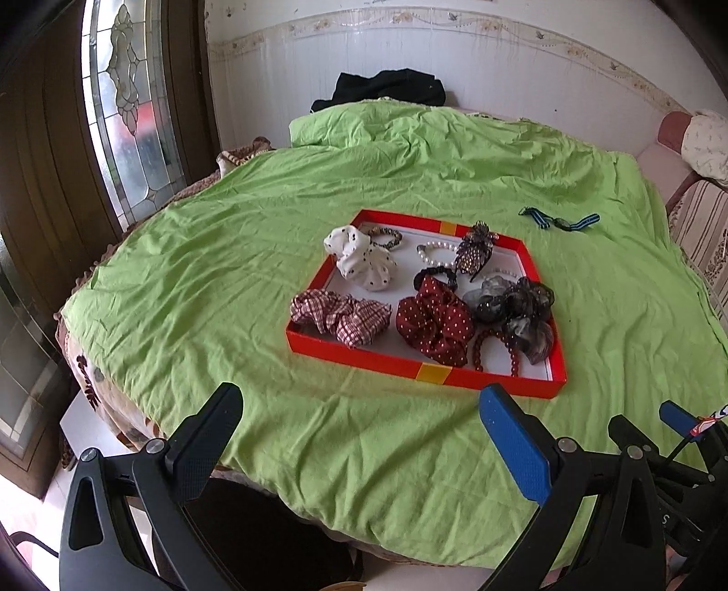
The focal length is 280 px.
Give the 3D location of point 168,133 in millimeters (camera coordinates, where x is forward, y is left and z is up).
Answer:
(740, 752, 667)

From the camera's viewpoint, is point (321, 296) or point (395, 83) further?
point (395, 83)

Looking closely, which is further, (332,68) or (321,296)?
(332,68)

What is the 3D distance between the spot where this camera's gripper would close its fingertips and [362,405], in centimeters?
8.5

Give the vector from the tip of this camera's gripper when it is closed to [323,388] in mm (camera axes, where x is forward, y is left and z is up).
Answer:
(96, 32, -36)

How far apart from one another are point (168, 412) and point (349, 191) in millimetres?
499

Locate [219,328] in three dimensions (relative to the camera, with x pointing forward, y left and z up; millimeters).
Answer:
(274, 153, -25)

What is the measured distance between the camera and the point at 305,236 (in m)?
0.407

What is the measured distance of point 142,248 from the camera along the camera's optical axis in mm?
387

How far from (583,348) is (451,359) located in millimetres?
194

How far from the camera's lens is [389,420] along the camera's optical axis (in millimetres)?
203

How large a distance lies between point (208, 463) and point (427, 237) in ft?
1.327

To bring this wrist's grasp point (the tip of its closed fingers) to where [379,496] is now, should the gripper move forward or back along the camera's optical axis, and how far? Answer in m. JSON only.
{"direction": "forward", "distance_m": 0.040}

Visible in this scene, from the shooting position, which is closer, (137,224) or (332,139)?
(137,224)

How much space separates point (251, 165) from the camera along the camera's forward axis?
612 mm

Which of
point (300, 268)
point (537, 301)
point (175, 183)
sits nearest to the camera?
point (537, 301)

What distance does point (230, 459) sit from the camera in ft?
0.599

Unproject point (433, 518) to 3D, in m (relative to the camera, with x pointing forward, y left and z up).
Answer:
(0.158, -0.053, -0.158)

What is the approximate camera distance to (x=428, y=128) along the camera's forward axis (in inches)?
22.95

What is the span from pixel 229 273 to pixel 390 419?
0.274m

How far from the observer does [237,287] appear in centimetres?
32.2

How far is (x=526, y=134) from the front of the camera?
0.518m

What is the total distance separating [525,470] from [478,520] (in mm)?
148

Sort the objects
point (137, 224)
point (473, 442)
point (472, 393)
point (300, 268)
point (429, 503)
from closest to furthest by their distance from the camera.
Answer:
point (429, 503) → point (473, 442) → point (472, 393) → point (300, 268) → point (137, 224)

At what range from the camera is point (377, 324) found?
0.777 feet

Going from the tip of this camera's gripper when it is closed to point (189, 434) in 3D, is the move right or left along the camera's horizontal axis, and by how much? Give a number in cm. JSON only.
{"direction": "left", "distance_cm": 5.3}

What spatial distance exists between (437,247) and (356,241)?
156 mm
